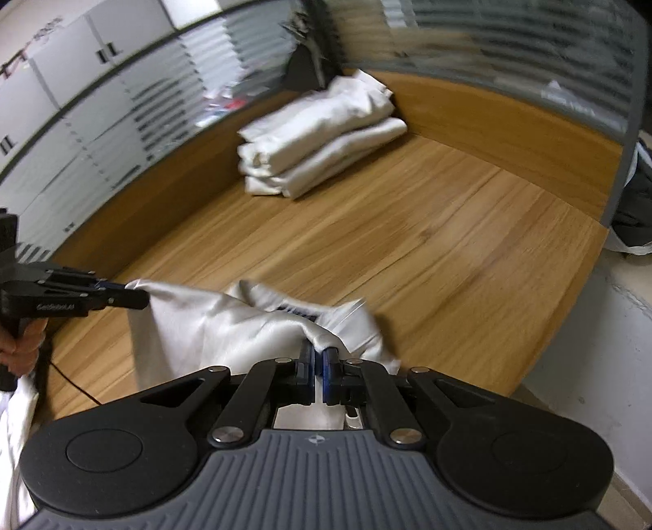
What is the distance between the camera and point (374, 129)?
Approx. 495 mm.
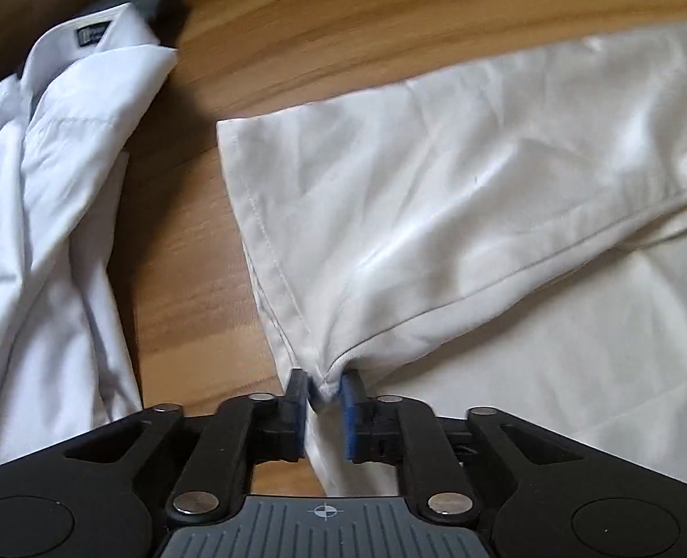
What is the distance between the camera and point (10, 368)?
Approx. 185 mm.
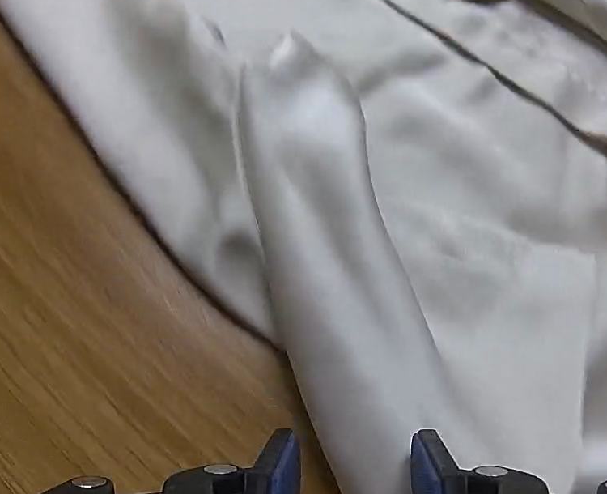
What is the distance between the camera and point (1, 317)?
Approx. 211 mm.
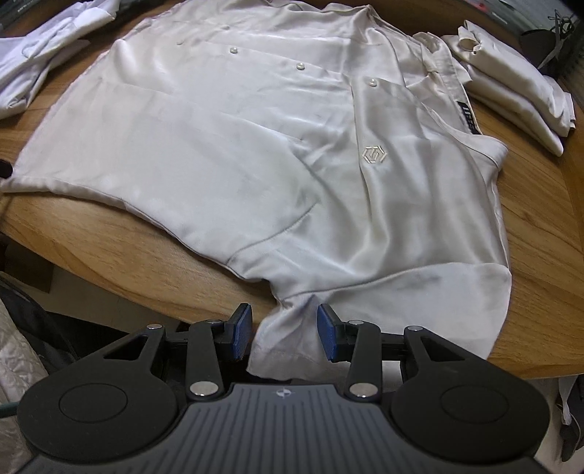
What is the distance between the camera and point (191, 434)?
Approx. 41 mm.
